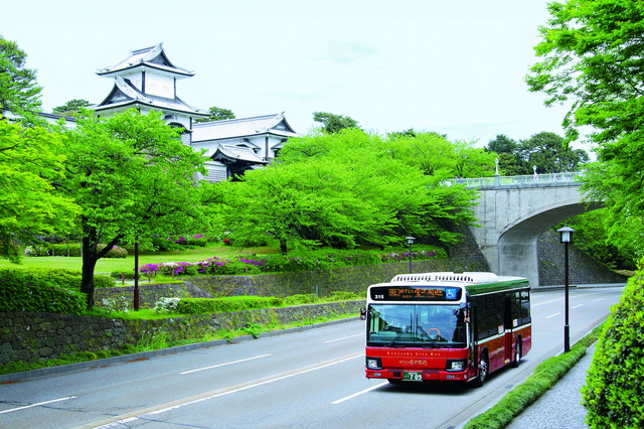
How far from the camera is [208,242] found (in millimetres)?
50688

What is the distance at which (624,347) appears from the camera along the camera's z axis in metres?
6.26

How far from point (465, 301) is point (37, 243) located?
12.6 meters

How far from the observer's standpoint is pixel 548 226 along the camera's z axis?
63.3 m

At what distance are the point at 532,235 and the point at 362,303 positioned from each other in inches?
1352

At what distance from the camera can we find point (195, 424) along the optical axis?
10.9m

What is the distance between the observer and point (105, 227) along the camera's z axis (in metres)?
20.3

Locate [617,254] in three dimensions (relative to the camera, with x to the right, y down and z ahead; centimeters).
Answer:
(3436, 462, 7538)

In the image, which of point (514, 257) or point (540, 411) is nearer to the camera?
point (540, 411)

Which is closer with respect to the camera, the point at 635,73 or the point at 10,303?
the point at 635,73

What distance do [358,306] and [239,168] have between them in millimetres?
31337

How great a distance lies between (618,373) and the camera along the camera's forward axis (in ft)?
20.7

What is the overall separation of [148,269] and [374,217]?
712 inches

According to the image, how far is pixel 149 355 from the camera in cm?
2045

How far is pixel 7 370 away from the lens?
653 inches

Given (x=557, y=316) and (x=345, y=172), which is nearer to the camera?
(x=557, y=316)

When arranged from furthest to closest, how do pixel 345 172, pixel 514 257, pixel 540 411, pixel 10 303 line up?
pixel 514 257, pixel 345 172, pixel 10 303, pixel 540 411

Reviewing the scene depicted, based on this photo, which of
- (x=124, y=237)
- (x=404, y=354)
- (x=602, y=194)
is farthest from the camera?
(x=602, y=194)

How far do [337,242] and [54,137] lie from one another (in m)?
32.2

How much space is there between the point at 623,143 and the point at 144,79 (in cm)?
5404

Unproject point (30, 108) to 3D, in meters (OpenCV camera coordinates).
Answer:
(-13.36, -4.87, 29.70)

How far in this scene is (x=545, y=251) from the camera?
69.4m

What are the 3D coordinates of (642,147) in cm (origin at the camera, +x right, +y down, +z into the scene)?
(694, -145, 1402)
